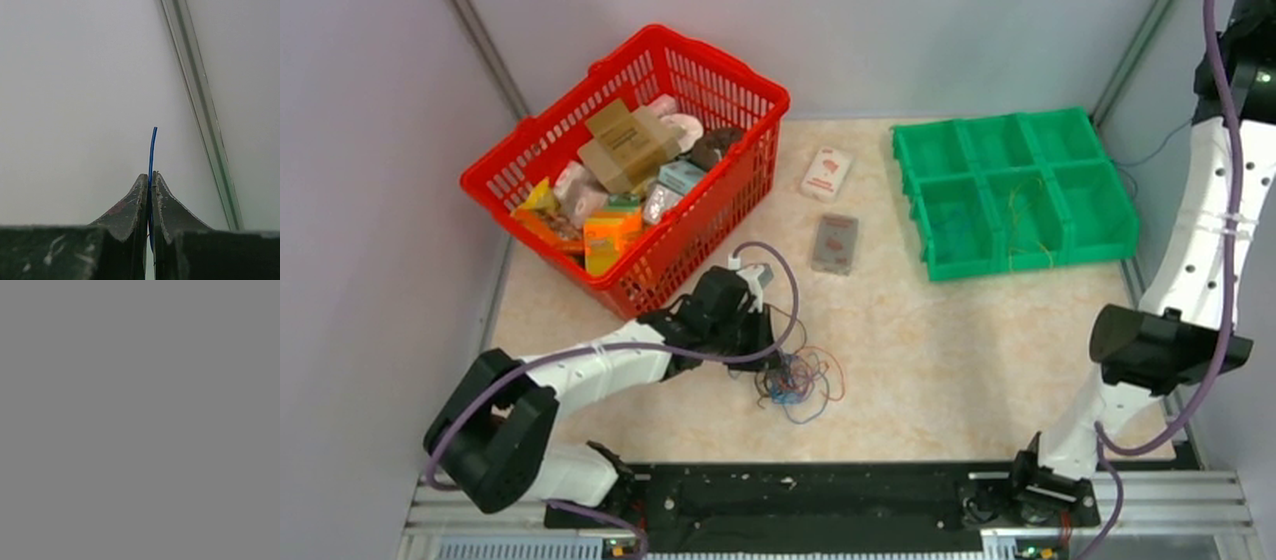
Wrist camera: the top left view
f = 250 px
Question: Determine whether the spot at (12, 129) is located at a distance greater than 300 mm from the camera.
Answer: Yes

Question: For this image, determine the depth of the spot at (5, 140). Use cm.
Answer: 40.6 cm

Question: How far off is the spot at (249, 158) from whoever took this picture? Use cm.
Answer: 40.5 cm

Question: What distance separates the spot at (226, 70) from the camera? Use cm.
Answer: 35.8 cm

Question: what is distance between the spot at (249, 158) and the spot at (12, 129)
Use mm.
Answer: 385 mm

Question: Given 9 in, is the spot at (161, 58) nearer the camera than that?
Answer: No

